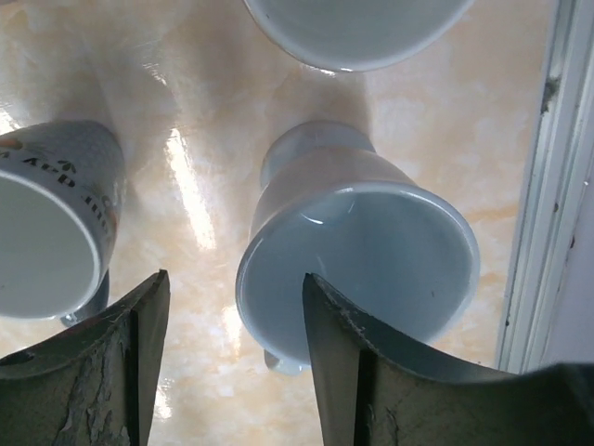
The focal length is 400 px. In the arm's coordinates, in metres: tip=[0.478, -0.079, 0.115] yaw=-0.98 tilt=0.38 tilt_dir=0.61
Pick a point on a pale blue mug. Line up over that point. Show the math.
Pale blue mug: at (373, 261)
Going straight down, the gripper lands at: (236, 281)
Offset right in the image ≈ 0.063 m
Offset up in the image ≈ -0.014 m (measured parallel to the ground, though from here the point appears above the landing spot)
Image right, in the arm's axes = (cos(yaw), sin(yaw)) = (cos(-0.98), sin(-0.98)) = (0.557, -0.830)
Image up, in the arm's axes = (-sin(yaw), cos(yaw)) = (0.830, 0.557)
Move = offset right * image right + offset up * image up = 0.063 * (0.557, -0.830) + (-0.014) * (0.830, 0.557) = (0.023, -0.060) m
Goal = tip + move = (0.478, -0.079) + (0.023, -0.060) = (0.501, -0.139) m
Length of the move = sqrt(0.023^2 + (-0.060)^2) = 0.064 m
Lined up before moving (within 0.02 m)? 0.064 >= 0.02, so no
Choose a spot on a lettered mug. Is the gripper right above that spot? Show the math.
Lettered mug: at (12, 233)
Going straight down, the gripper lands at: (236, 281)
Offset right in the image ≈ -0.098 m
Offset up in the image ≈ 0.003 m
Image right, in the arm's axes = (cos(yaw), sin(yaw)) = (cos(-0.98), sin(-0.98)) = (0.557, -0.830)
Image up, in the arm's axes = (-sin(yaw), cos(yaw)) = (0.830, 0.557)
Move = offset right * image right + offset up * image up = -0.098 * (0.557, -0.830) + 0.003 * (0.830, 0.557) = (-0.052, 0.083) m
Goal = tip + move = (0.478, -0.079) + (-0.052, 0.083) = (0.426, 0.004) m
Length of the move = sqrt((-0.052)^2 + 0.083^2) = 0.098 m
Lined up (within 0.02 m)? 0.098 >= 0.02, so no
